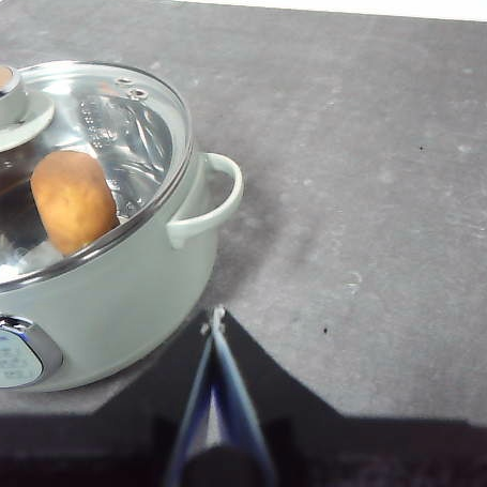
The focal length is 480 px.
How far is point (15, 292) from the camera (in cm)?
26.1
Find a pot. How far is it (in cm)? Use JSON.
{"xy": [110, 306], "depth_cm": 29.5}
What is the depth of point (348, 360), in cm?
35.0
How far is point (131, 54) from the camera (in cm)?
71.8
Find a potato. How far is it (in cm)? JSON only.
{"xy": [74, 198], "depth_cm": 34.7}
